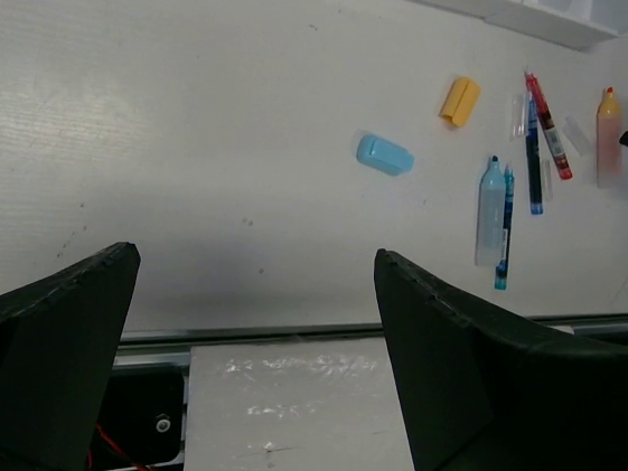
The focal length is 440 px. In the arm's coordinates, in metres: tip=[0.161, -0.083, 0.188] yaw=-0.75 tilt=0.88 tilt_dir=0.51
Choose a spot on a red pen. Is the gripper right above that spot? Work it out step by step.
Red pen: at (533, 85)
Where the gripper would land: (177, 214)
Offset right in the image ≈ 0.332 m
Offset up in the image ≈ 0.118 m
Image right, in the arm's axes = (cos(yaw), sin(yaw)) = (cos(-0.75), sin(-0.75)) = (0.732, -0.682)
Image up, in the arm's axes = (-sin(yaw), cos(yaw)) = (0.682, 0.732)
Move = offset right × image right + offset up × image up = 0.332 × (0.732, -0.682) + 0.118 × (0.682, 0.732) = (0.324, -0.140) m
Goal = tip + move = (0.161, -0.083) + (0.324, -0.140) = (0.485, -0.223) m
Distance to move = √(0.324² + (-0.140)²) = 0.353 m
Lined up (within 0.02 m)? 0.353 ≥ 0.02, so no
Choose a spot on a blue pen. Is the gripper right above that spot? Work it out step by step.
Blue pen: at (500, 274)
Where the gripper would land: (177, 214)
Offset right in the image ≈ 0.308 m
Offset up in the image ≈ -0.064 m
Image right, in the arm's axes = (cos(yaw), sin(yaw)) = (cos(-0.75), sin(-0.75)) = (0.732, -0.682)
Image up, in the arm's axes = (-sin(yaw), cos(yaw)) = (0.682, 0.732)
Move = offset right × image right + offset up × image up = 0.308 × (0.732, -0.682) + (-0.064) × (0.682, 0.732) = (0.182, -0.257) m
Goal = tip + move = (0.161, -0.083) + (0.182, -0.257) = (0.343, -0.340) m
Distance to move = √(0.182² + (-0.257)²) = 0.315 m
Lined up (within 0.02 m)? 0.315 ≥ 0.02, so no
